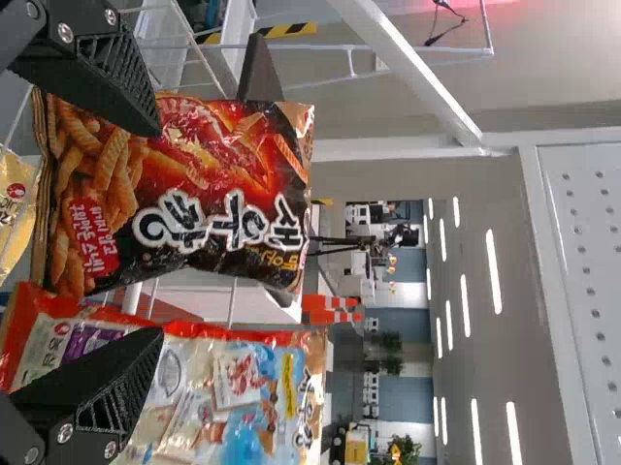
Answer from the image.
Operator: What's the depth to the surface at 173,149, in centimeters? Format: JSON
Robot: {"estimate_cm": 24.7}
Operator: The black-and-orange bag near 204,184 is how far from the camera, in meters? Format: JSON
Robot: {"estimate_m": 0.248}
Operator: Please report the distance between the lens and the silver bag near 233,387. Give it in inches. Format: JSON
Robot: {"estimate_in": 10.0}
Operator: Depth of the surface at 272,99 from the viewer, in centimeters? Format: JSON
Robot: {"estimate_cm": 135.2}
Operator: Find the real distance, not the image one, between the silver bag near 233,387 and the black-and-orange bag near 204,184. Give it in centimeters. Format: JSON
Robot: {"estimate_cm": 13.7}
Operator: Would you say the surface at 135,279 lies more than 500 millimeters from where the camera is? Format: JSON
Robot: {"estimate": false}
